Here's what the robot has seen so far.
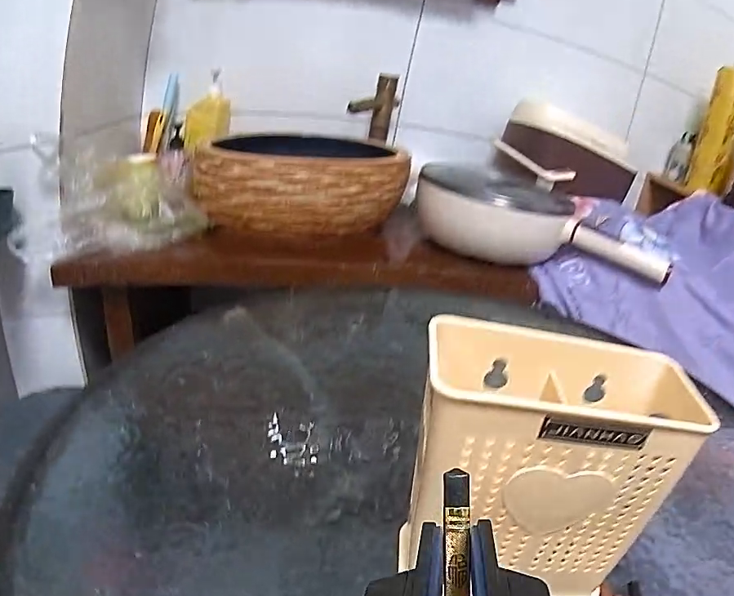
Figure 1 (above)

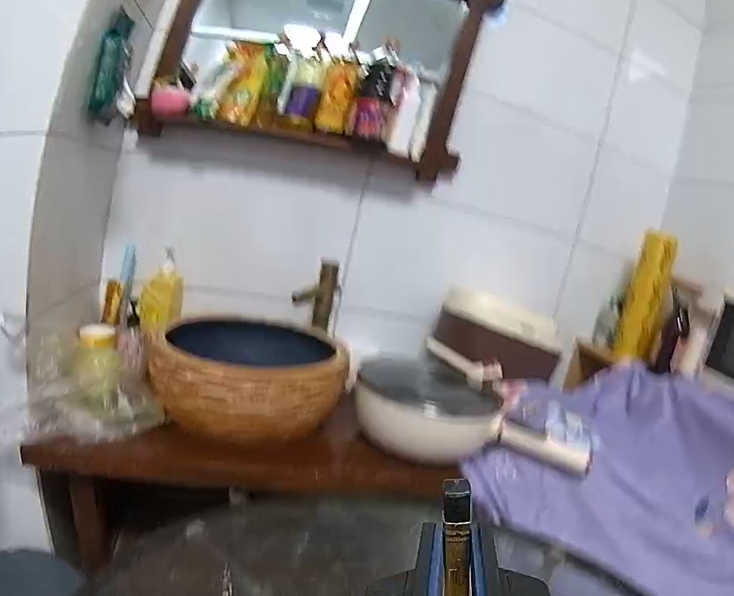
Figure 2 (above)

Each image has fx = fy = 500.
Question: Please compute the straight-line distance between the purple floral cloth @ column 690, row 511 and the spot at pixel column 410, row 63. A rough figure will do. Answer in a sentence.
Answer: Taking depth into account, the purple floral cloth @ column 690, row 511 and the spot at pixel column 410, row 63 are 117 cm apart.

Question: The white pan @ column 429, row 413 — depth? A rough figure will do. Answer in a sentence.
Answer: The picture puts the white pan @ column 429, row 413 at a depth of 81 cm.

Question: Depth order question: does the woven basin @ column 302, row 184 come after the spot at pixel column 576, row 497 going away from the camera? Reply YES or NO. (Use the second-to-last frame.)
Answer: YES

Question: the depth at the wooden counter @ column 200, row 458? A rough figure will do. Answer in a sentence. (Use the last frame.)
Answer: The wooden counter @ column 200, row 458 appears at a camera distance of 75 cm.

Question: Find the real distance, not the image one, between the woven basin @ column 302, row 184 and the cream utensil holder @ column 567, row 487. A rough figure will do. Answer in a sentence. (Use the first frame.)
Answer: In the real scene, the woven basin @ column 302, row 184 and the cream utensil holder @ column 567, row 487 are separated by 61 cm, point to point.

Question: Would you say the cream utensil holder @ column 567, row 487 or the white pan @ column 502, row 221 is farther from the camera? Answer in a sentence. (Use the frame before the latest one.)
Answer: Checking the cream utensil holder @ column 567, row 487 against the white pan @ column 502, row 221, the farther from the camera turns out to be the white pan.

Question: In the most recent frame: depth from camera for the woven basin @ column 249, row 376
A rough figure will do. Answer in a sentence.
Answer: The picture puts the woven basin @ column 249, row 376 at a depth of 76 cm.

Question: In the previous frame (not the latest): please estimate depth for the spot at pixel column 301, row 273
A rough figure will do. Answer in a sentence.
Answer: The camera sees the spot at pixel column 301, row 273 at a depth of 74 cm.

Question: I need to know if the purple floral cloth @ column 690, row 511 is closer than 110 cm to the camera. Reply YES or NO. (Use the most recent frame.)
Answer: YES

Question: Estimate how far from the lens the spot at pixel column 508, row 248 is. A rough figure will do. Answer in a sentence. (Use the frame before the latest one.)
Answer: The camera is separated from the spot at pixel column 508, row 248 by 80 cm.

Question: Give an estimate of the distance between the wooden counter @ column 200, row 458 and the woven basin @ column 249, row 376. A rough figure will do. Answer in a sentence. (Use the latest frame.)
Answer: Going straight from the wooden counter @ column 200, row 458 to the woven basin @ column 249, row 376 covers 16 cm.

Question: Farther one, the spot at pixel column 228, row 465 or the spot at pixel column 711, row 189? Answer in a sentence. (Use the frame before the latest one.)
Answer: Ranking the spot at pixel column 228, row 465 and the spot at pixel column 711, row 189 by depth, the farther comes out as the spot at pixel column 711, row 189.

